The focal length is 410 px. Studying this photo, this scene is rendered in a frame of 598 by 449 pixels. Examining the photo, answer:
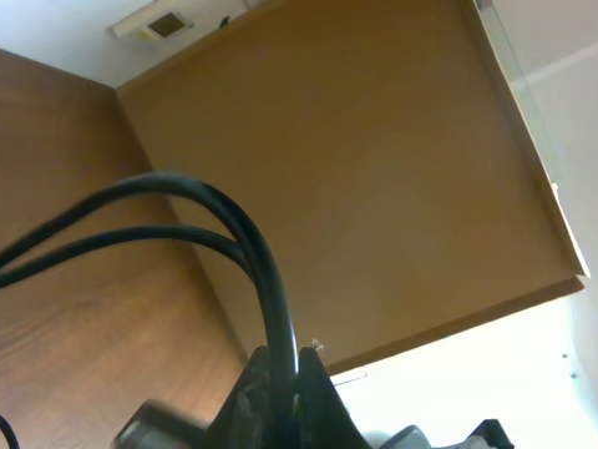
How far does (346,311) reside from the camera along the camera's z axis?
3.294ft

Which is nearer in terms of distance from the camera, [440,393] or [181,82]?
[181,82]

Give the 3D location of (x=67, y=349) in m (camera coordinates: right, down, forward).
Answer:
(-0.289, 0.157, 0.497)

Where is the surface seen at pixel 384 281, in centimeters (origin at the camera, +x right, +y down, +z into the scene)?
(20.6, 13.7, 98.2)

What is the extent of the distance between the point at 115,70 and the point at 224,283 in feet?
1.80

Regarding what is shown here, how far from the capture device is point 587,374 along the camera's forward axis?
2209mm

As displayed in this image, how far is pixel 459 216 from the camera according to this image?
932 millimetres

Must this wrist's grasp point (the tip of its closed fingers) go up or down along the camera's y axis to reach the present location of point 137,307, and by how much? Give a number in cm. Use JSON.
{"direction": "down", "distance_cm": 10.6}

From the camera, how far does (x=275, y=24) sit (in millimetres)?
913

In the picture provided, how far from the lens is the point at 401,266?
0.97 meters

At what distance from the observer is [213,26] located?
89.0 centimetres

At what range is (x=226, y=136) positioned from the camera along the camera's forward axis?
96.3cm

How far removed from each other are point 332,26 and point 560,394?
7.773 ft

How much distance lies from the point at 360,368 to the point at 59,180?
800mm

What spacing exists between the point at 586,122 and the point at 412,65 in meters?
1.59

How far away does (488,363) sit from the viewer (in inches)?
88.63

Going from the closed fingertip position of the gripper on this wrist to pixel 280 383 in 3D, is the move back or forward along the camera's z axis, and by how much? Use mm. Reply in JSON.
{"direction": "back", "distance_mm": 20}

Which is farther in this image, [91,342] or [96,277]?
[96,277]

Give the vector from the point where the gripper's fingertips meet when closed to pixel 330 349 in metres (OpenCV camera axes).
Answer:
(0.082, 0.283, 0.928)

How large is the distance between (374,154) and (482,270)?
0.37 m

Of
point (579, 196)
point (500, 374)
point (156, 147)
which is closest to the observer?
point (156, 147)

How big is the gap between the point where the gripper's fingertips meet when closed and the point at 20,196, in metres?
0.58

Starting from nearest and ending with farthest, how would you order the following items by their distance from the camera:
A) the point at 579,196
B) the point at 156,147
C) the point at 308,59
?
the point at 308,59 < the point at 156,147 < the point at 579,196

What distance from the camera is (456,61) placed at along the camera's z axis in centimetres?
87.7

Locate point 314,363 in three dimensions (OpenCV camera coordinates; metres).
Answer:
(0.003, 0.028, 0.083)

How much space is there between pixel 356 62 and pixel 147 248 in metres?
0.60

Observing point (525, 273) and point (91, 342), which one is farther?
point (525, 273)
